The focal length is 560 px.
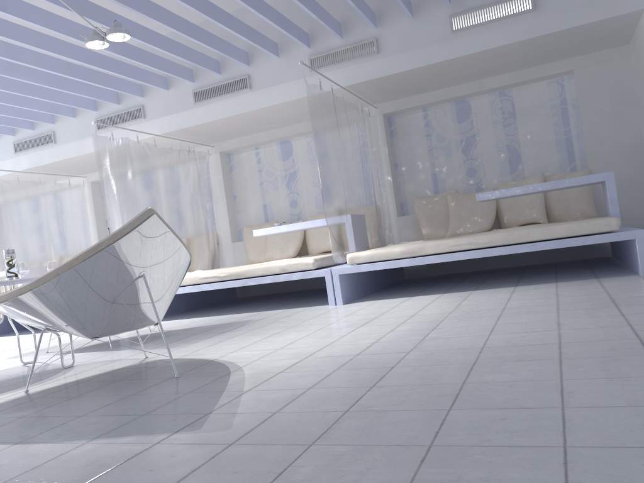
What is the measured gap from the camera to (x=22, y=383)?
9.36 feet

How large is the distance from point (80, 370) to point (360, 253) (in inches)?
86.5

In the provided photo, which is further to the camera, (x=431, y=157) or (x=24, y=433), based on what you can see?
(x=431, y=157)

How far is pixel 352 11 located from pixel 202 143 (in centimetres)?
265

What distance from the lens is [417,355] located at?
2187 mm

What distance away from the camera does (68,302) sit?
2380mm

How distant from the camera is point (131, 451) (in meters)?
1.50

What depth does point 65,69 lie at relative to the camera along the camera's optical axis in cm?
534

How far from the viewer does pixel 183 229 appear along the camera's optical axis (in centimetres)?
637

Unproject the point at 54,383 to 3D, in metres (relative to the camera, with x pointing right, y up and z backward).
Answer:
(-1.30, -0.69, -2.71)

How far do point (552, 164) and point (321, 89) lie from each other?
8.80 ft

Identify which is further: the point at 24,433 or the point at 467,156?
the point at 467,156

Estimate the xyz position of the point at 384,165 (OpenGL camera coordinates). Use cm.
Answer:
(71, 86, -634)

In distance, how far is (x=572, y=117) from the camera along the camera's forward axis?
5756mm

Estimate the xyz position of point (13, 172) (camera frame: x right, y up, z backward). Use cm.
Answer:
(-386, 87, -698)

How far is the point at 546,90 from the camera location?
5.84 meters

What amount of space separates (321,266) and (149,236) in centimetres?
231

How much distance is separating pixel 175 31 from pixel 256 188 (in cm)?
277

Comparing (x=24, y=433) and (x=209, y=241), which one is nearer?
(x=24, y=433)

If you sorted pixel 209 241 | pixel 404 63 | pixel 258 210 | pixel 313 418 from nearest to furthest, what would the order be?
pixel 313 418, pixel 404 63, pixel 209 241, pixel 258 210

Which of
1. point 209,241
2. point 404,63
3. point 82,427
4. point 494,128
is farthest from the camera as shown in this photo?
point 209,241

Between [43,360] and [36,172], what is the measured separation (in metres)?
4.53

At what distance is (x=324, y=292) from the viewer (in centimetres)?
594
